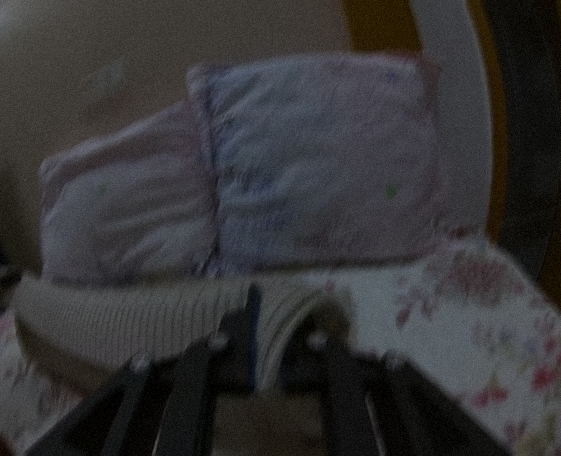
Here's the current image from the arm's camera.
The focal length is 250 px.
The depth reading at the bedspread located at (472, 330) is 23.3 cm.
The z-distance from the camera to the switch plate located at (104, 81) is 42.3 cm.
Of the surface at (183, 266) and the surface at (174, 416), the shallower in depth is the surface at (174, 416).
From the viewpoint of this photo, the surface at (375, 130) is 34.7 cm away.
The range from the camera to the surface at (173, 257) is 40.8 cm.
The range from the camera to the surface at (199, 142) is 42.1 cm.
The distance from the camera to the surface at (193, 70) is 41.2 cm.
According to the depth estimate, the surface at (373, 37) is 36.5 cm from the camera.
